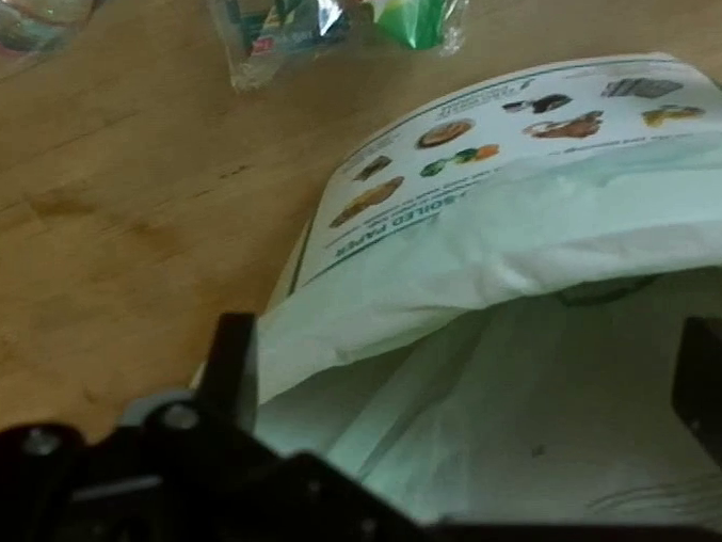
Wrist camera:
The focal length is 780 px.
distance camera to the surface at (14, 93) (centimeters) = 43.1
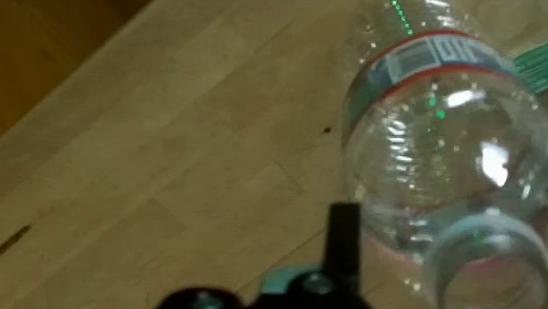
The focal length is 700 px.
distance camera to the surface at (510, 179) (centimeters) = 15.9
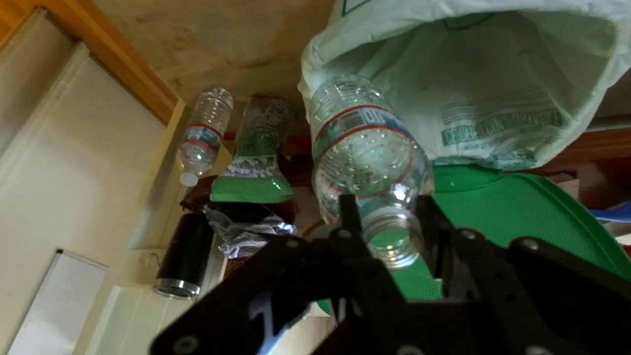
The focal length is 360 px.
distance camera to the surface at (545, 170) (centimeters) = 56.2
